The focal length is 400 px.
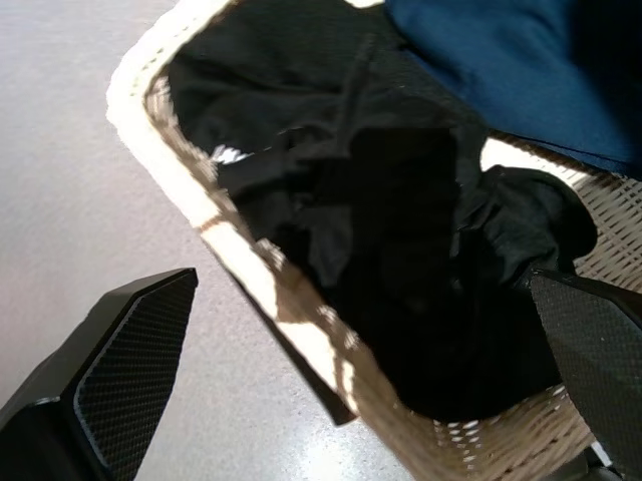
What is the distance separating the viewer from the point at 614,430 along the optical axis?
0.255ft

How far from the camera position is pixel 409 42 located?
23.7cm

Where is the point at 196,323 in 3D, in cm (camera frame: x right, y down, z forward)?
(-21.2, 13.5, 67.5)

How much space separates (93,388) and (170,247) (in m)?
0.655

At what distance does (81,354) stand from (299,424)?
63.1 centimetres

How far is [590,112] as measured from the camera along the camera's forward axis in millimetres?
213

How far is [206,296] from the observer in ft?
2.191

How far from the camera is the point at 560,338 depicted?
95 millimetres

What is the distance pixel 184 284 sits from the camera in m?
0.099

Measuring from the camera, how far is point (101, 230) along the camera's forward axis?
2.345 feet

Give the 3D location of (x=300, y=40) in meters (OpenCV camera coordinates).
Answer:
(-0.011, -0.116, 0.221)

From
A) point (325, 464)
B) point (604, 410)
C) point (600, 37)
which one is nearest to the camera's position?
point (604, 410)

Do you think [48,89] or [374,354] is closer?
[374,354]

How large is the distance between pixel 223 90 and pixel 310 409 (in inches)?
21.21

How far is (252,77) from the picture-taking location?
0.727ft

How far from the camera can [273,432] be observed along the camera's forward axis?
646 mm

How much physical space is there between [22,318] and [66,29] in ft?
1.831

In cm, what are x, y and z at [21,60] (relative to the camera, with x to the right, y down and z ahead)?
(-56.3, -34.9, 73.2)

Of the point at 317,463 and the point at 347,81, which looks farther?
the point at 317,463

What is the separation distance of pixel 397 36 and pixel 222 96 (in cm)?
11.2

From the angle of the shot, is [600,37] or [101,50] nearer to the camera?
[600,37]

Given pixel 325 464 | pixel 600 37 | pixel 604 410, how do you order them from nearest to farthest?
pixel 604 410 → pixel 600 37 → pixel 325 464
